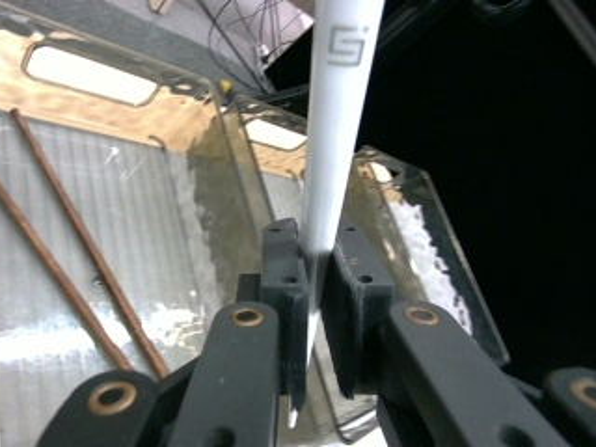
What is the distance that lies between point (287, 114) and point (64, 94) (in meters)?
0.19

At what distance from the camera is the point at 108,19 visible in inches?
53.59

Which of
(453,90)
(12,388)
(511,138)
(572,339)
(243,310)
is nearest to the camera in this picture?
(243,310)

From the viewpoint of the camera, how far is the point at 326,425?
0.24 metres

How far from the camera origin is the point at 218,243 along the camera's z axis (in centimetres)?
29.0

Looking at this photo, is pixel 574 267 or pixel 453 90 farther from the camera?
pixel 453 90

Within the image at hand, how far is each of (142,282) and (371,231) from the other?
9.66 inches

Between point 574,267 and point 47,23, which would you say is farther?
point 574,267

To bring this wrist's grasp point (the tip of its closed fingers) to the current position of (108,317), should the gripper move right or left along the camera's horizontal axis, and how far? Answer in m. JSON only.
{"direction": "left", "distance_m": 0.120}

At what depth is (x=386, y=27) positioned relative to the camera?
1.40 meters

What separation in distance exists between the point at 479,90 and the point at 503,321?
69.0 centimetres

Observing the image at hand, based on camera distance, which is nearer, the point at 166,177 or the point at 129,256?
the point at 129,256

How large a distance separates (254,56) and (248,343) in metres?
2.06

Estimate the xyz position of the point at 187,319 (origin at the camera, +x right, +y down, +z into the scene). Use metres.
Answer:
(-0.079, 0.068, 0.282)

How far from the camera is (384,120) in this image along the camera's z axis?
1459 mm

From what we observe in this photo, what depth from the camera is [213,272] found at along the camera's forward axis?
0.955ft

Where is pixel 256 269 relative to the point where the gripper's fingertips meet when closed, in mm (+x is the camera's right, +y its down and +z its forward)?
(-31, 22, 151)

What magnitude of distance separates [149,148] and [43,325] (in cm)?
16.6

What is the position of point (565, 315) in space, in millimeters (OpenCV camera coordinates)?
(700, 243, 1096)

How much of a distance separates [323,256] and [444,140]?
1336 millimetres

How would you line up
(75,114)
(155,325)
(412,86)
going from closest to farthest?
(155,325), (75,114), (412,86)

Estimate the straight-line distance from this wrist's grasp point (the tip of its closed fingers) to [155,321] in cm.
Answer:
18.9

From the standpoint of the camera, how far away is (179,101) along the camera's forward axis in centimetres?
31.0

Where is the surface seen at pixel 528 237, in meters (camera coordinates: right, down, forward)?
(0.637, 0.039, 1.155)

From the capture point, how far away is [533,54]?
1.17 metres

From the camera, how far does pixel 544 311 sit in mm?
1124

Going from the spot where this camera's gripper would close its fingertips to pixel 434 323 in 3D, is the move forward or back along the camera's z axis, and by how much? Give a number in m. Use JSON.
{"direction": "back", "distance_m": 0.044}
